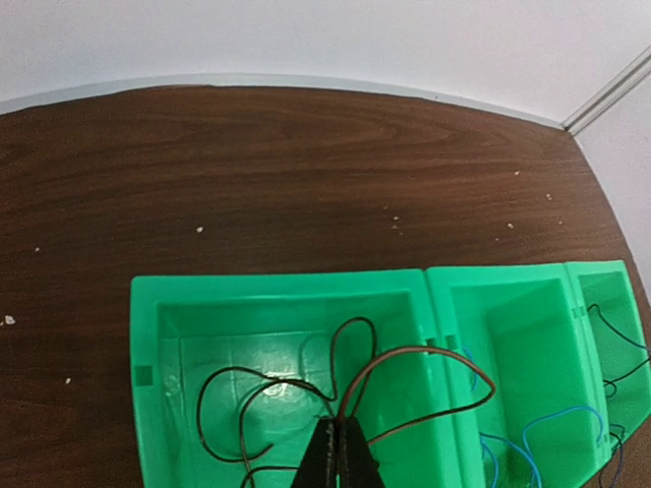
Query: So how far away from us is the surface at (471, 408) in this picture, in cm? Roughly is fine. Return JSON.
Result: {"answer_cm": 13}
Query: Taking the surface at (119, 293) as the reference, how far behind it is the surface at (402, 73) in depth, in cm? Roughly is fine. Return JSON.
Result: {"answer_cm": 17}
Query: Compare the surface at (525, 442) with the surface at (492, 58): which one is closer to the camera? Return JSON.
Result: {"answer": "surface at (525, 442)"}
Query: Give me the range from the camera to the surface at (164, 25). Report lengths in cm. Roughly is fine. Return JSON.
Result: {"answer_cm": 21}
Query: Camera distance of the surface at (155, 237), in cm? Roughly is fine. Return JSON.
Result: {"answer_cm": 19}
